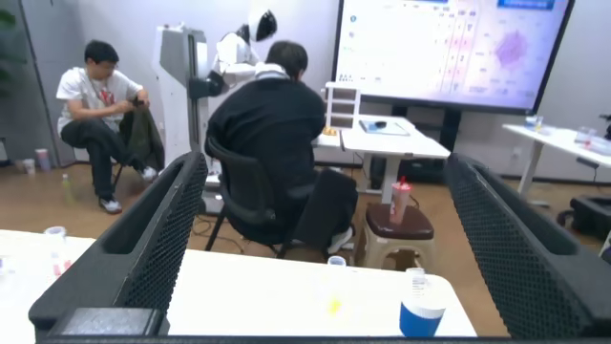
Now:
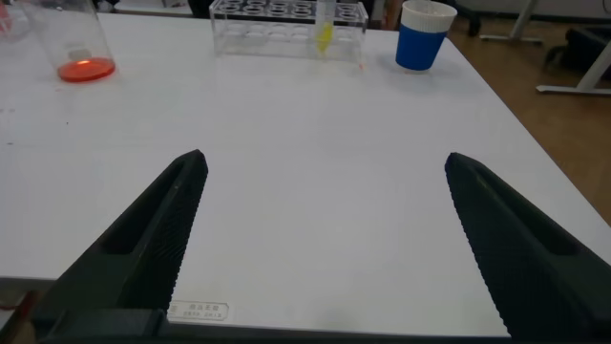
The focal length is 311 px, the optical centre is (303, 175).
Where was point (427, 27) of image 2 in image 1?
[424, 313]
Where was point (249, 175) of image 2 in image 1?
out of view
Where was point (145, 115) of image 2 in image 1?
out of view
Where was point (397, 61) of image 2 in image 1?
[401, 328]
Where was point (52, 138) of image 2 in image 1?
out of view
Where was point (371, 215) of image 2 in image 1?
out of view
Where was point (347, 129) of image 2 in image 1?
out of view
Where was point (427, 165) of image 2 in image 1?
out of view
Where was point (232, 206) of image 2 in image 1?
out of view
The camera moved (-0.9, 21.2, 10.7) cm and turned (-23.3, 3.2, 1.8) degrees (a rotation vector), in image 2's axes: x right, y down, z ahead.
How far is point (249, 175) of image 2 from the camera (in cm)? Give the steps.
In image 1: out of view, so can't triangulate
Depth ≈ 30.7 cm
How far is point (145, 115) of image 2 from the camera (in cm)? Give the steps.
In image 1: out of view, so can't triangulate
Depth ≈ 37.4 cm
